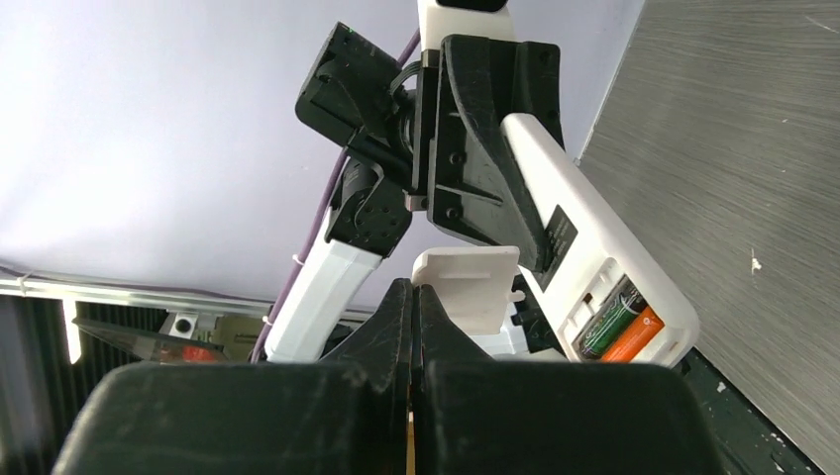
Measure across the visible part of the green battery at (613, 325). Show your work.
Physical size ≈ 1.0 cm
Opposite edges: (599, 312), (622, 333)
Apparent size = √((622 - 599)² + (333 - 312)²) = 31 px
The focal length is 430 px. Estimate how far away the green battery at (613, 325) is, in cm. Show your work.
Depth = focal length × physical size / apparent size = 430 × 1.0 / 31 = 13.9 cm
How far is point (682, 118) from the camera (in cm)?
47.9
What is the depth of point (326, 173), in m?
0.68
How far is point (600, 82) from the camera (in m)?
0.64
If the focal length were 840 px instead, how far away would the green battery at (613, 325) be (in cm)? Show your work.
Depth = focal length × physical size / apparent size = 840 × 1.0 / 31 = 27.1 cm
